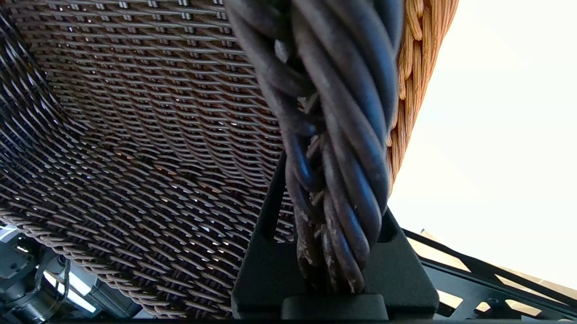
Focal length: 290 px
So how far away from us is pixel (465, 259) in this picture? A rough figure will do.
0.33 meters.
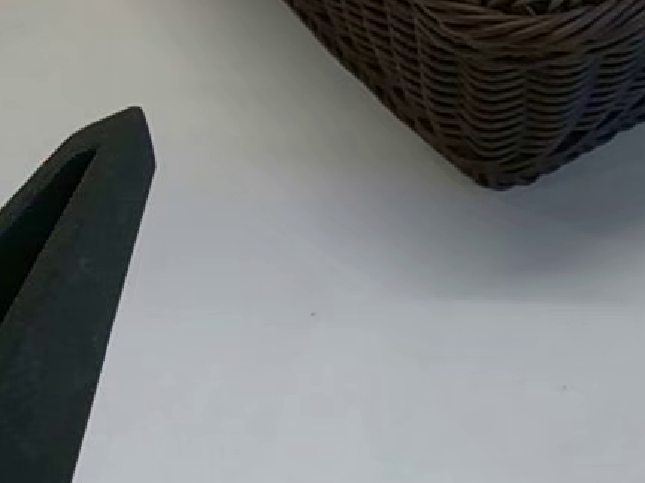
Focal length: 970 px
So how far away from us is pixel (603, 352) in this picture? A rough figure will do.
0.29 meters.
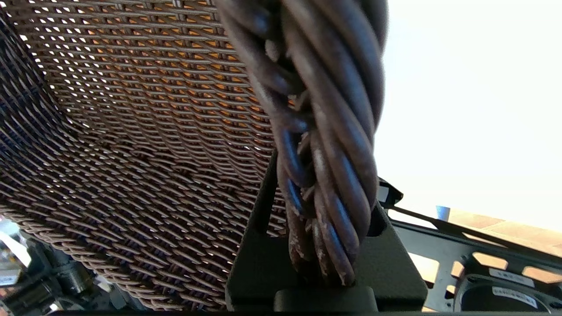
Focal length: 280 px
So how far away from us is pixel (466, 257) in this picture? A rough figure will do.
0.34 meters.
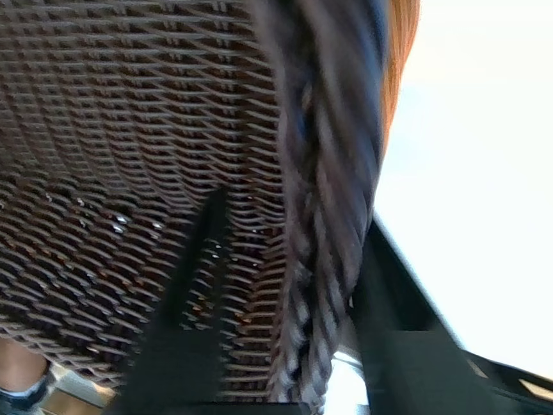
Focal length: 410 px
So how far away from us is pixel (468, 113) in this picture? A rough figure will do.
0.24 meters.
